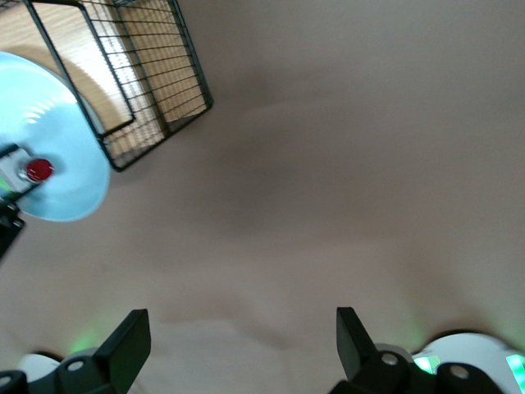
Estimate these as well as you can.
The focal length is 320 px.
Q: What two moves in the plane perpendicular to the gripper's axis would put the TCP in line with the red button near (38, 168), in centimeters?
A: left: 27.7, then up: 6.9
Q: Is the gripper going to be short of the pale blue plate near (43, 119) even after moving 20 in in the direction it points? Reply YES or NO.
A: NO
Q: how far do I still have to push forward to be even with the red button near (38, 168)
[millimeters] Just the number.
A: 253
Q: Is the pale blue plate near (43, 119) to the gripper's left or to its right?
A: left
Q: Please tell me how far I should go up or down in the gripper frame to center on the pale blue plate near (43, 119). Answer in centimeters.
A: up: 12.7
